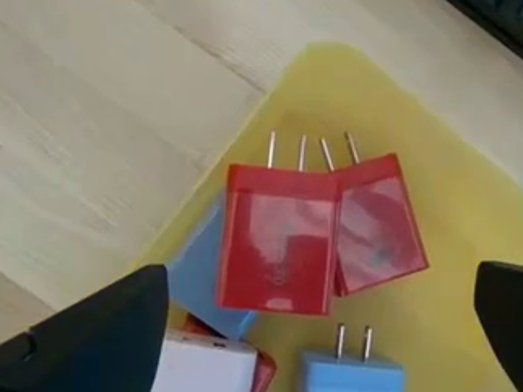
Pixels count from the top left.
Which direction should the red block at 283,200 be nudged, left or right, to bring it sideways toward the blue plug block at 192,267 in the picture? Left
A lid slides in horizontally and hides the red block at 283,200 only after hiding the blue plug block at 192,267. From which side of the image does it enter: right or left? Left
